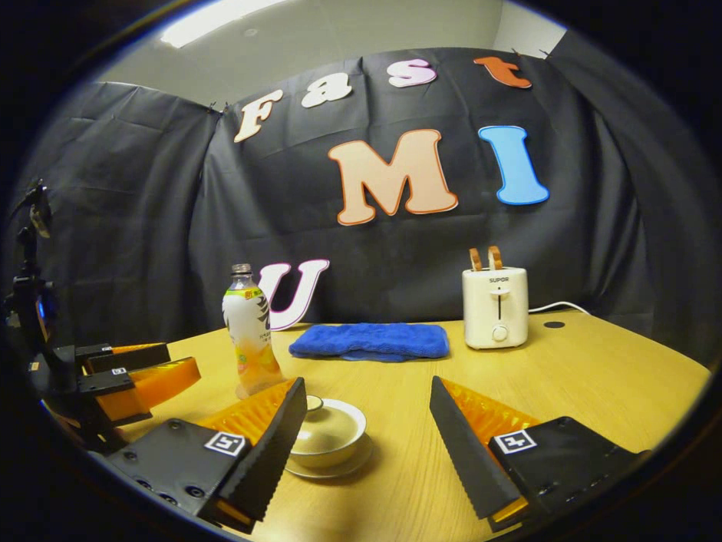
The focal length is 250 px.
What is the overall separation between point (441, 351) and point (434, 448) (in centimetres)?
25.3

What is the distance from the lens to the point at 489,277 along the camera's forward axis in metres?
0.398

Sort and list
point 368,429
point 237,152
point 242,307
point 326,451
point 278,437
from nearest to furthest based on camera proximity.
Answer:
point 278,437
point 326,451
point 368,429
point 242,307
point 237,152

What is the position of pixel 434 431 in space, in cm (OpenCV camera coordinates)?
(7.7, 19.6, 20.7)

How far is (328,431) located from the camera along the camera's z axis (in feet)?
0.480

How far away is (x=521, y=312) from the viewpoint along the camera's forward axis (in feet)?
1.240

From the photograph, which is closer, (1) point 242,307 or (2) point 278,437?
(2) point 278,437

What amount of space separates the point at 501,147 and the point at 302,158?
70.2 centimetres

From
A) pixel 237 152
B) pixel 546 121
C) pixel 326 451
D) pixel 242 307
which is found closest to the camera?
pixel 326 451

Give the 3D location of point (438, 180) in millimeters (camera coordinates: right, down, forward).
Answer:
(226, -306, 664)

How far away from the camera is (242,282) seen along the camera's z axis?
29.8cm

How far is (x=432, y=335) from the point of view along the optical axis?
1.530 feet

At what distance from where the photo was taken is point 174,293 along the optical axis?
883 millimetres

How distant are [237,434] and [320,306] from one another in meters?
0.781

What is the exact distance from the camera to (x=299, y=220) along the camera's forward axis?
0.845 meters

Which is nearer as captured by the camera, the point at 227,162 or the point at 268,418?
the point at 268,418

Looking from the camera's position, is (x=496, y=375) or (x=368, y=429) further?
(x=496, y=375)

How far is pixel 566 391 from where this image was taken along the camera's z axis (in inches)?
7.89

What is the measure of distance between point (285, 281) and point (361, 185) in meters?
0.457

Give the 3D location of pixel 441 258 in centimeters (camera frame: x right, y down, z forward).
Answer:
(22.9, -4.2, 68.1)

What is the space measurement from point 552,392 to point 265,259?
94.8 cm

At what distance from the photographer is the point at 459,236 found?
25.74 inches

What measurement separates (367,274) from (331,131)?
0.625 metres
